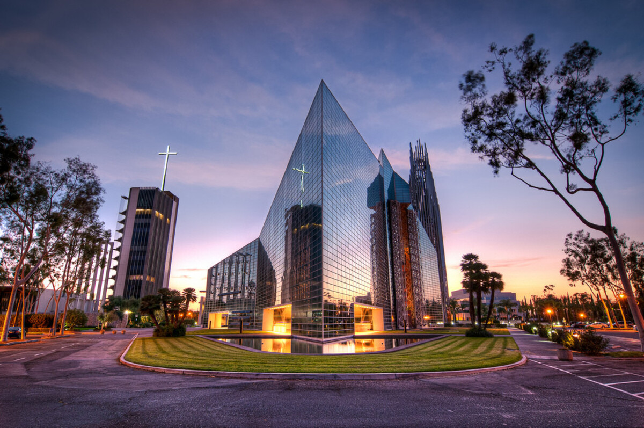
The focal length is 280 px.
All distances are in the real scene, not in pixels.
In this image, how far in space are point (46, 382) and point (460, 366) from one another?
1665 centimetres

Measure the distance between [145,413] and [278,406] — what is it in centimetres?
323

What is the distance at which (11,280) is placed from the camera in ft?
143

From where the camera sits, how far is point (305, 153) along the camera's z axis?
47812mm

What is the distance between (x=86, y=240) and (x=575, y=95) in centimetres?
6223

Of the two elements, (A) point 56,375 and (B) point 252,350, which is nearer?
(A) point 56,375

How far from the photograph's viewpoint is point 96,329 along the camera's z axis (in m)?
64.8

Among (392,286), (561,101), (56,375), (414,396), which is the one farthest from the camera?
(392,286)

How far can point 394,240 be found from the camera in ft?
229

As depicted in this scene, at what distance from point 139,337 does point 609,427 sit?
140 feet

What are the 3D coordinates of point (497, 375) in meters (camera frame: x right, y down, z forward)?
(7.35, 6.73, 11.88)

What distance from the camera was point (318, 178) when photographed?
4009cm

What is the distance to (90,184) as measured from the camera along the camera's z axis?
36344mm

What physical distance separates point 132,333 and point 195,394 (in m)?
52.6

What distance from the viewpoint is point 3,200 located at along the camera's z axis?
93.9 feet

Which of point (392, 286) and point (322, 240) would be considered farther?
point (392, 286)

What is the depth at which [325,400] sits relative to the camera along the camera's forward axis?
816 cm

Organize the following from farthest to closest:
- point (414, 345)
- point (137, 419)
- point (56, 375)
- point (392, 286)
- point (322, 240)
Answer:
point (392, 286), point (322, 240), point (414, 345), point (56, 375), point (137, 419)

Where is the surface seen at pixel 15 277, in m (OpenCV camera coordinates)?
(-34.10, 7.10, 31.58)

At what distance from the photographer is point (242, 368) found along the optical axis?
12453 millimetres

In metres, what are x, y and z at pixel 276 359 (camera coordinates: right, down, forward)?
(-2.52, 8.10, 15.81)

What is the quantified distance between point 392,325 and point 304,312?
3471 centimetres

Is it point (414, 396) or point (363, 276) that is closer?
point (414, 396)
